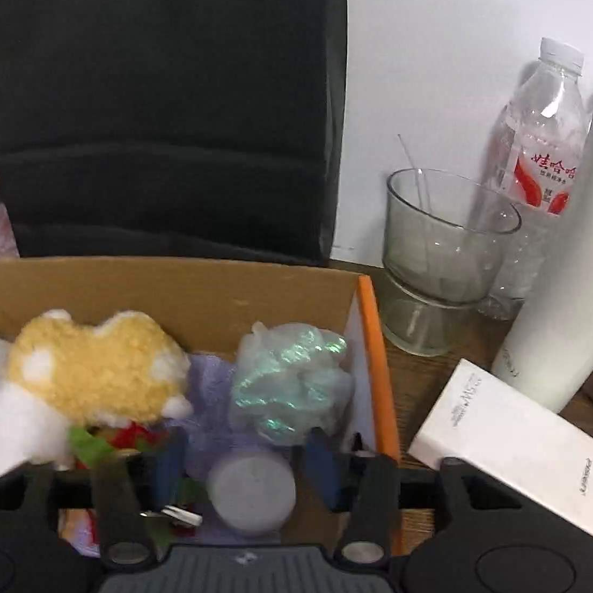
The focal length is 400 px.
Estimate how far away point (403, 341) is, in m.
0.254
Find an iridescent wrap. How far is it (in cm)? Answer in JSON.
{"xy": [288, 379], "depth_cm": 17.5}
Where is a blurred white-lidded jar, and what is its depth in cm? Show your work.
Location: (251, 493)
Edge pixels: (210, 501), (295, 480)
Apparent span = sqrt((295 - 210)^2 + (501 - 480)^2) = 88 px
True span: about 4.2 cm
Distance = focal length * true span / apparent span = 400 * 4.2 / 88 = 19.1 cm
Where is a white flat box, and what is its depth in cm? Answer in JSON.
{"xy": [520, 448], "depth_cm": 17.1}
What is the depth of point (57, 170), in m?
0.239
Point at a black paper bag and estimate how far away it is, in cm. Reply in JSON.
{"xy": [161, 103], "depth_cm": 18.9}
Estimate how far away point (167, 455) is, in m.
0.103
